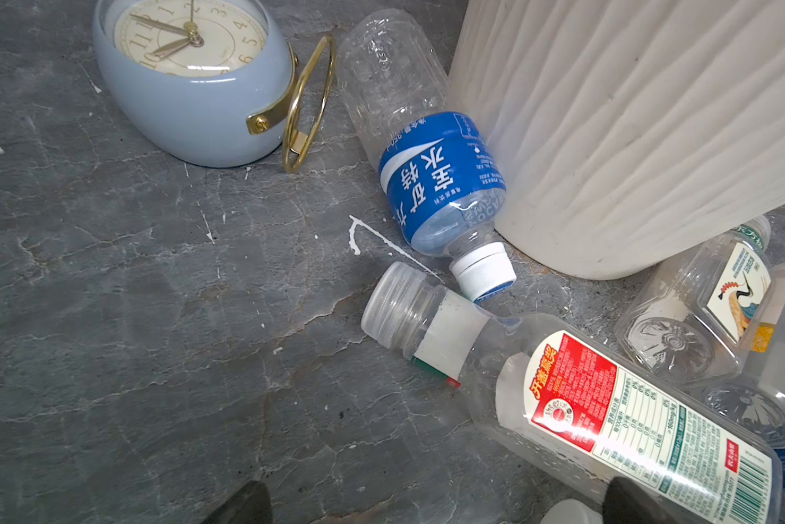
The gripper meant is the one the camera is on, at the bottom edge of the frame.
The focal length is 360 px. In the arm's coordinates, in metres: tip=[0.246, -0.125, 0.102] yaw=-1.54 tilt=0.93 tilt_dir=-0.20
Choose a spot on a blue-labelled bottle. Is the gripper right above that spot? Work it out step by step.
Blue-labelled bottle: at (441, 181)
Spot straight below the gripper: (381, 493)
Error right in the picture ≈ 0.011 m
Error up in the picture ≈ 0.130 m
Picture right, in the arm's axes = (cos(yaw), sin(yaw)) = (cos(-1.54), sin(-1.54)) = (0.031, -1.000)
Picture up, in the arm's axes = (-sin(yaw), cos(yaw)) = (1.000, 0.031)
Move = error right × picture right + error up × picture up = 0.011 × (0.031, -1.000) + 0.130 × (1.000, 0.031) = (0.130, -0.007) m
New position = tip + move = (0.246, -0.125) + (0.130, -0.007) = (0.376, -0.132) m
Distance to move = √(0.130² + (-0.007)²) = 0.130 m
Lined up (within 0.02 m)? 0.130 ≥ 0.02, so no
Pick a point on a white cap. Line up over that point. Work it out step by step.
White cap: at (484, 270)
Spot straight below the gripper: (381, 493)
Error right in the picture ≈ 0.040 m
Error up in the picture ≈ 0.097 m
Picture right, in the arm's axes = (cos(yaw), sin(yaw)) = (cos(-1.54), sin(-1.54)) = (0.031, -1.000)
Picture up, in the arm's axes = (-sin(yaw), cos(yaw)) = (1.000, 0.031)
Move = error right × picture right + error up × picture up = 0.040 × (0.031, -1.000) + 0.097 × (1.000, 0.031) = (0.098, -0.037) m
New position = tip + move = (0.246, -0.125) + (0.098, -0.037) = (0.344, -0.162) m
Distance to move = √(0.098² + (-0.037)²) = 0.105 m
Already lined up (within 0.02 m)? 0.105 ≥ 0.02, so no
